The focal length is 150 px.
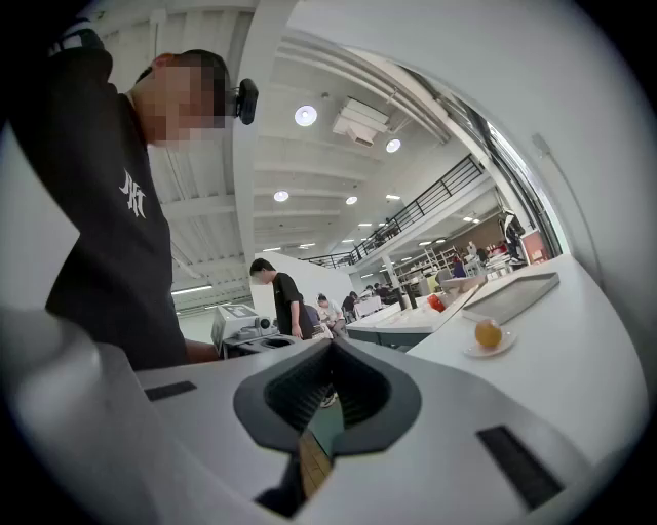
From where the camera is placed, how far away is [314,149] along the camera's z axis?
3.933 meters

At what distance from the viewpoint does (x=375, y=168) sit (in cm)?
519.7

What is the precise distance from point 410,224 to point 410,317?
17.586 feet

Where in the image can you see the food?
[489, 333]

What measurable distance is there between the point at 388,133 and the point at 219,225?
532.4 cm

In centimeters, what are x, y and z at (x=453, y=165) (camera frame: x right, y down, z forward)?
(384.7, -301.9, 360.4)

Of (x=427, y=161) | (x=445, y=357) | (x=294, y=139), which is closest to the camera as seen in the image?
(x=445, y=357)

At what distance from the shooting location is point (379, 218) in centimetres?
653.2

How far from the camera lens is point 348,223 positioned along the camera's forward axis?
682.1cm

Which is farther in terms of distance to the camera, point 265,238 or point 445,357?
point 265,238

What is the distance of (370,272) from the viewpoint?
7217mm

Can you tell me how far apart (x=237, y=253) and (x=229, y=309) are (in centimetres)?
338.8

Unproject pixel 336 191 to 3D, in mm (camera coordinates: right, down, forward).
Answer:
(235, -2734, 5655)

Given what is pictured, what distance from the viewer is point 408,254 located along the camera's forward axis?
6.281 m

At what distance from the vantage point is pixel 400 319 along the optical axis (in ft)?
2.821

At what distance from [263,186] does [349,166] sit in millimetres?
2979

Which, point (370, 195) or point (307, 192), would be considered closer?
point (307, 192)

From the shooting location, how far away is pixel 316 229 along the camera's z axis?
24.506ft
